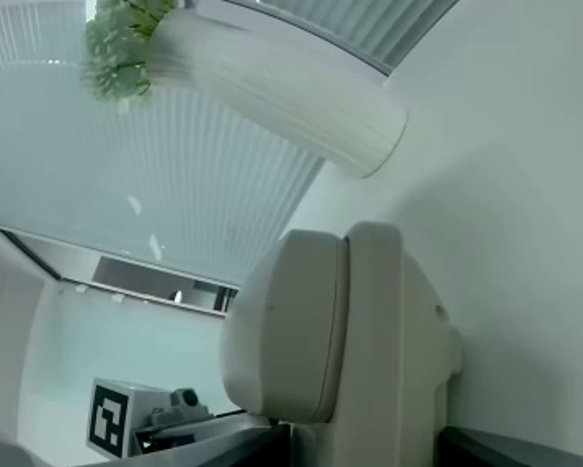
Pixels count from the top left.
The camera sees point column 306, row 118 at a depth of 7.7 inches.
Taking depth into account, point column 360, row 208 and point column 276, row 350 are 8.7 inches apart.
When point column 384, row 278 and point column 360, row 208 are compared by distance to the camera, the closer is point column 384, row 278.
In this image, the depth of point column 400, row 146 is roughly 8.4 inches.
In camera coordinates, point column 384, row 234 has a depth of 2.8 inches.
